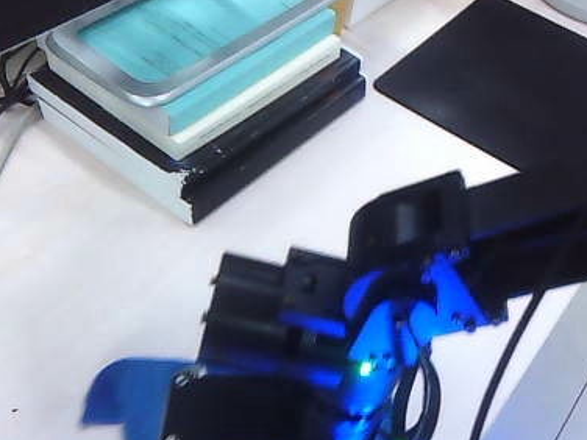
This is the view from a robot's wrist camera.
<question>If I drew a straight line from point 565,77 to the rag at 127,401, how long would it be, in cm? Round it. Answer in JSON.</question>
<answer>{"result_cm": 69}</answer>
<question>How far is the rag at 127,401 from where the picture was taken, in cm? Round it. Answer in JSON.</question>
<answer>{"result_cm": 53}</answer>
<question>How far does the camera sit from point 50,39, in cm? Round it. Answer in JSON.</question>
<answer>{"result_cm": 67}</answer>
